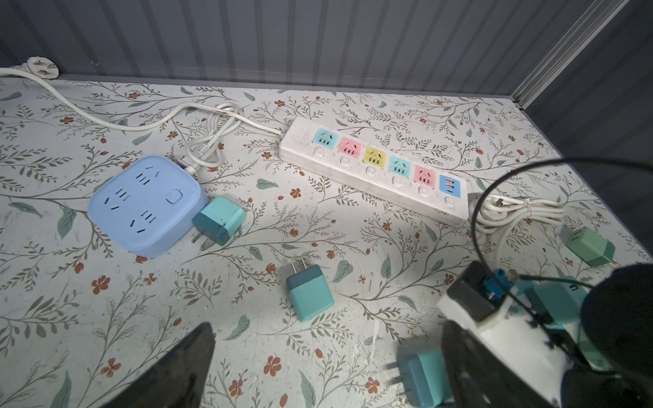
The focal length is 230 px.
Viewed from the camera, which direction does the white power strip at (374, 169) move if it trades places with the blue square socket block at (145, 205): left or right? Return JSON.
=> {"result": "left"}
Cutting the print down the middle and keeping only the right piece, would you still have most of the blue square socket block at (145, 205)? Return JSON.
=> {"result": "no"}
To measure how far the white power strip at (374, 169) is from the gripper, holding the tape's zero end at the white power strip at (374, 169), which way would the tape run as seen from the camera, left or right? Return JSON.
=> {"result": "left"}
